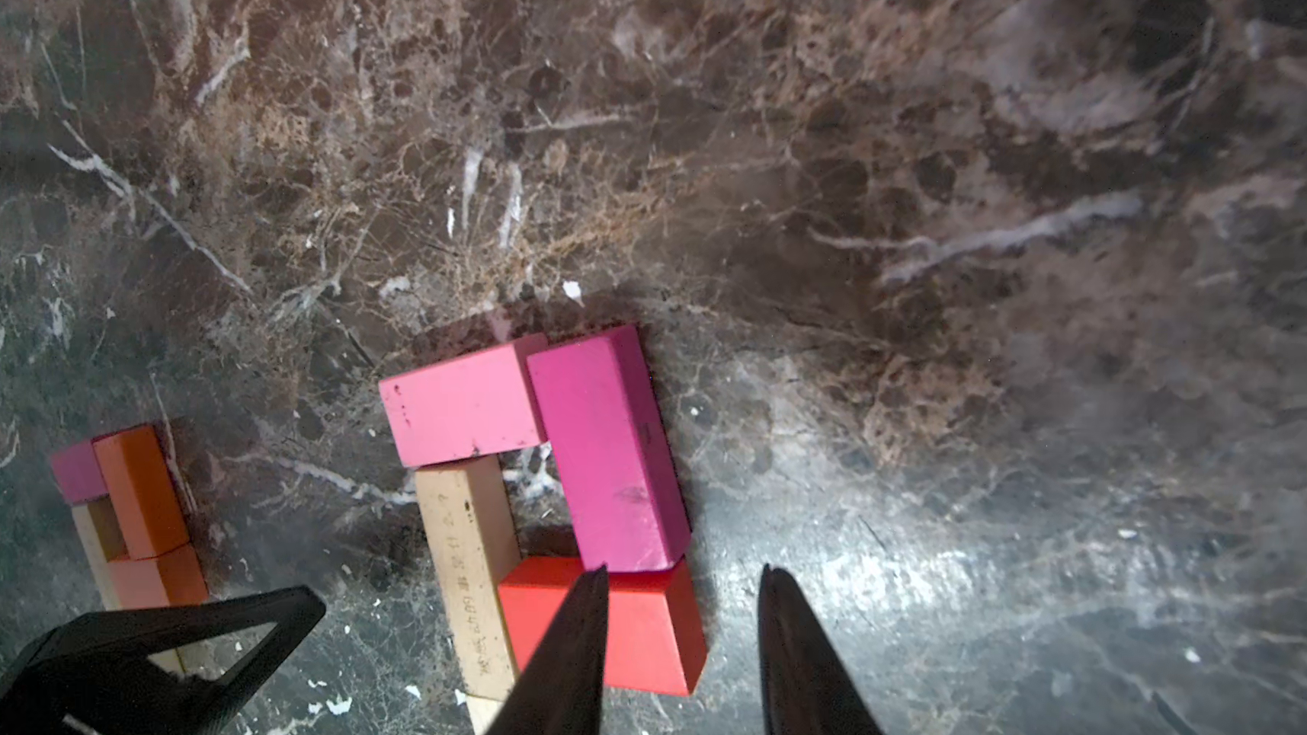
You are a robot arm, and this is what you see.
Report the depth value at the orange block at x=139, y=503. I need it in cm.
25.6 centimetres

